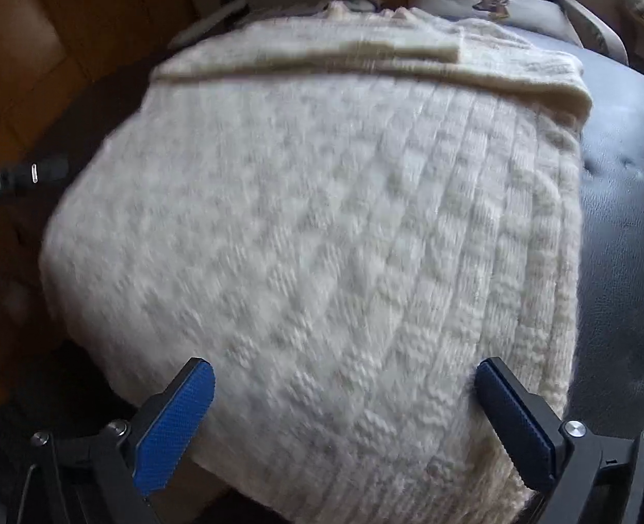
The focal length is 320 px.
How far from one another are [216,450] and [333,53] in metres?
0.31

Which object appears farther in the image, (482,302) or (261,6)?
(261,6)

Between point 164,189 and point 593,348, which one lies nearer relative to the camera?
point 593,348

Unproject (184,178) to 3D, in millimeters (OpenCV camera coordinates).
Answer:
(-96, -58, 202)

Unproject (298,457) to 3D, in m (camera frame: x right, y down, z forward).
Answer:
(-0.010, 0.076, 0.107)

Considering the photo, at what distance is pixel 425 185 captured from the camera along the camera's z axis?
0.513 ft

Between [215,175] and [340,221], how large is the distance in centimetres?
9.6

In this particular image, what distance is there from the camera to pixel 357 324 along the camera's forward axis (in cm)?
12.5

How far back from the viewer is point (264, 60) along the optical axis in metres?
0.28

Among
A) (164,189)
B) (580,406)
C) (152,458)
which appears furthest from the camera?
(164,189)

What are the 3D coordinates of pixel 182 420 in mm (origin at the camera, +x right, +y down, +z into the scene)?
(-44, 48, 83)

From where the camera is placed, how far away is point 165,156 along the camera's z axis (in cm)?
22.9

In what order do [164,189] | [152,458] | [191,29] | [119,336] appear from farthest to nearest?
[191,29] → [164,189] → [119,336] → [152,458]

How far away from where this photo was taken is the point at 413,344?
11.6cm

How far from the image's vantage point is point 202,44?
374 millimetres

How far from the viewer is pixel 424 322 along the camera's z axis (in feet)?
0.39

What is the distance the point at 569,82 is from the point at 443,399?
0.849 ft

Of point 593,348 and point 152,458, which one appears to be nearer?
point 152,458

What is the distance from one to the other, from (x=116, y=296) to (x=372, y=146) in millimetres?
180

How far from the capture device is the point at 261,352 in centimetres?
12.7

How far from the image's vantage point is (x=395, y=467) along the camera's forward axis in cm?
9.5

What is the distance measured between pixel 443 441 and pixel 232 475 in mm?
95

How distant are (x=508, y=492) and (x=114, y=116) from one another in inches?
24.99
